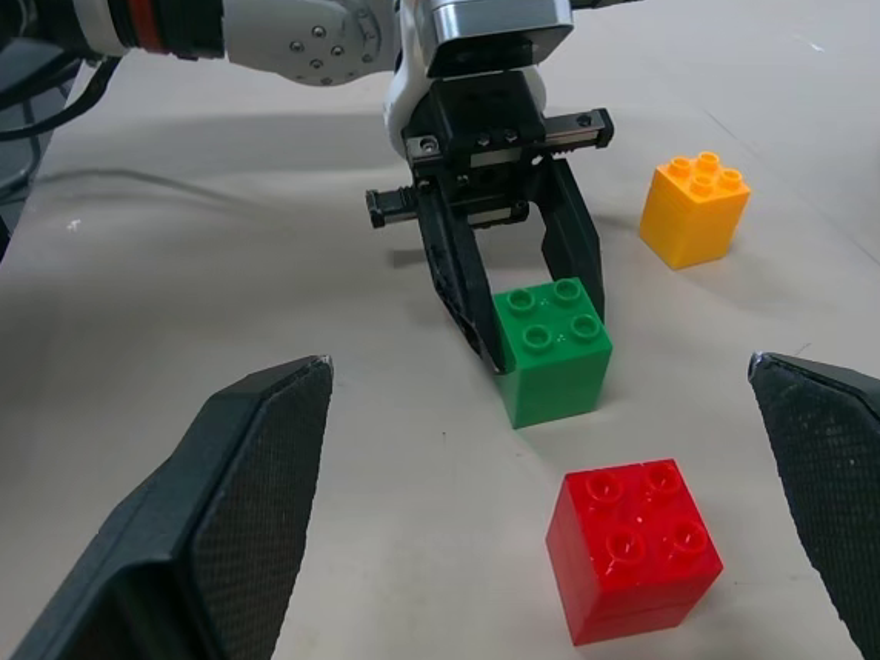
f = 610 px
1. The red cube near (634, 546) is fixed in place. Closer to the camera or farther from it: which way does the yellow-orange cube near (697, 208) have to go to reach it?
closer
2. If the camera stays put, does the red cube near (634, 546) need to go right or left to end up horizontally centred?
left
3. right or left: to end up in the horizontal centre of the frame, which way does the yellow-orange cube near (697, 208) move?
left
